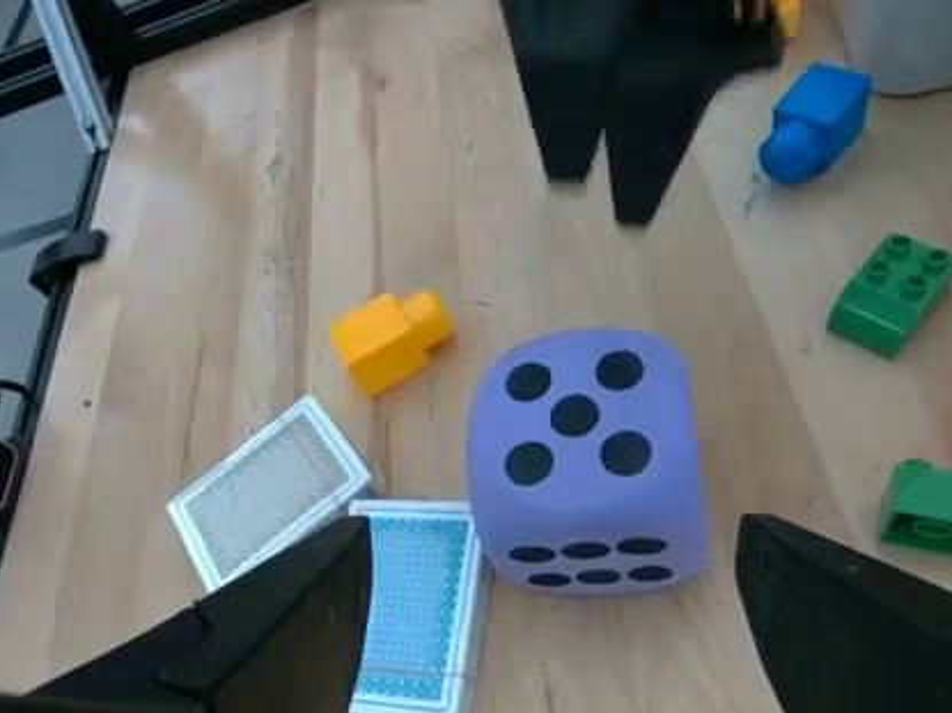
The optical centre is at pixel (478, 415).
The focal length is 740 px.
### Determine the 3D coordinates of the purple die in the camera frame, defined as x right, y down, z forward, and express them in inches.
(1.3, 1.0, 9.4)

### Tell me the x, y and z of the white card pack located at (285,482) as seen from the camera, in inches, with x right, y down, z forward.
(-3.6, 1.2, 13.9)

